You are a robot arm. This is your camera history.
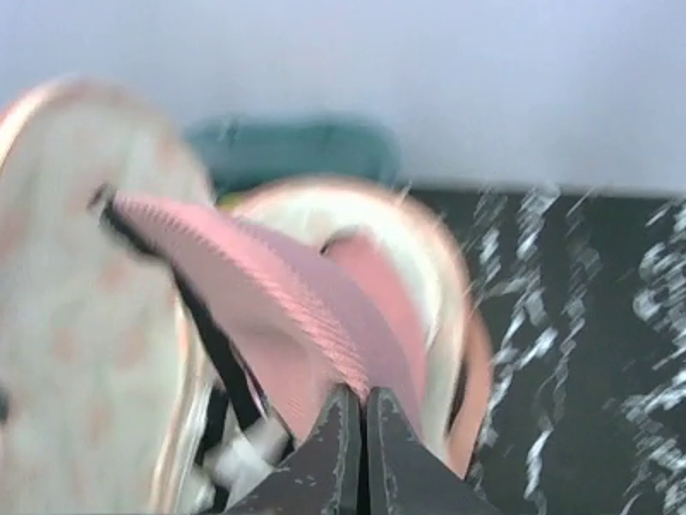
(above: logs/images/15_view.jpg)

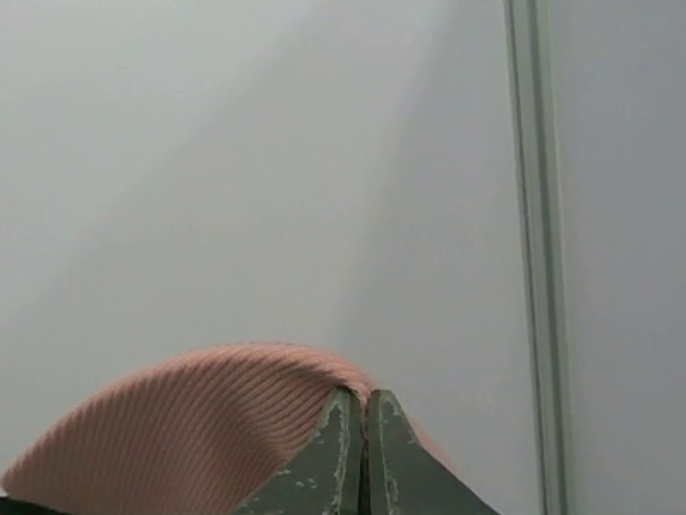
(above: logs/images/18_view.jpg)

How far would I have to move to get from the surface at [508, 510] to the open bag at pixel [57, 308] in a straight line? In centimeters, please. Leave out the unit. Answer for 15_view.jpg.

30.3

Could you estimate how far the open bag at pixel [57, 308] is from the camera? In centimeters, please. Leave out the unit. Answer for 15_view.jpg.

32.9

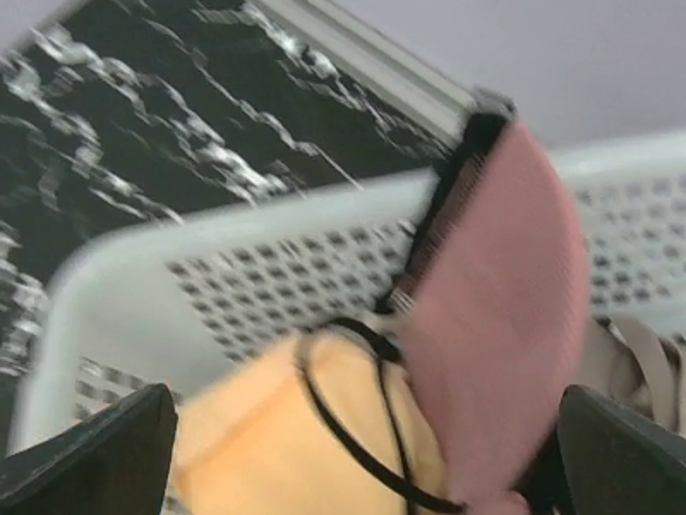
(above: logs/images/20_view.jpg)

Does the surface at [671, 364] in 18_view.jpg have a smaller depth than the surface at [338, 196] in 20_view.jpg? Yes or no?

no

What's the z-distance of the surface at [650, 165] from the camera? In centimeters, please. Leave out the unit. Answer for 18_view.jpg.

54.6

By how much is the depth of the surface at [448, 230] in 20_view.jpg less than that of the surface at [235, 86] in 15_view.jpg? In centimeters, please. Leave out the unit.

40.2

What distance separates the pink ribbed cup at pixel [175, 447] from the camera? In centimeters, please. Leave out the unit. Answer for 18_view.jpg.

15.1

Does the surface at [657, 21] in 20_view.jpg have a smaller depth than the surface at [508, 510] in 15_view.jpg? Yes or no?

yes

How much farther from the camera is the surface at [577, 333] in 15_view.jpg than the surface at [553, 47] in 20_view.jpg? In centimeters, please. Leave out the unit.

13.7

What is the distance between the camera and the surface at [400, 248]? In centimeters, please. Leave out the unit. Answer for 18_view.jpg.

67.3

